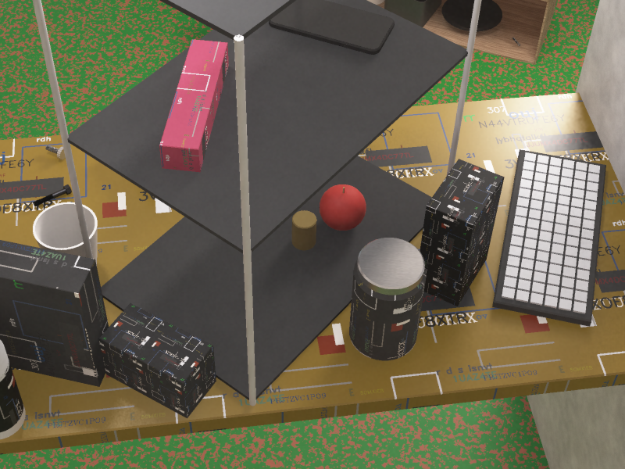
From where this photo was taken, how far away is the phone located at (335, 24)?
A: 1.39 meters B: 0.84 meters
A
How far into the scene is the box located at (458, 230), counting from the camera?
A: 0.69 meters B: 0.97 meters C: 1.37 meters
C
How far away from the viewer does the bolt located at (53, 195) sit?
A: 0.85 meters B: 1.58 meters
B
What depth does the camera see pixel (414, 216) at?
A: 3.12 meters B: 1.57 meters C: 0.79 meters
B
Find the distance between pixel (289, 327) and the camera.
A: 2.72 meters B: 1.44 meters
B
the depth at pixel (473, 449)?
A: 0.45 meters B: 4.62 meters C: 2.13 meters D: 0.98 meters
C
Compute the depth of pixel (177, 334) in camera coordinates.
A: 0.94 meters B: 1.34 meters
B
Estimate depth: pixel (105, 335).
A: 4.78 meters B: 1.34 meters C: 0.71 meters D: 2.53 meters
B
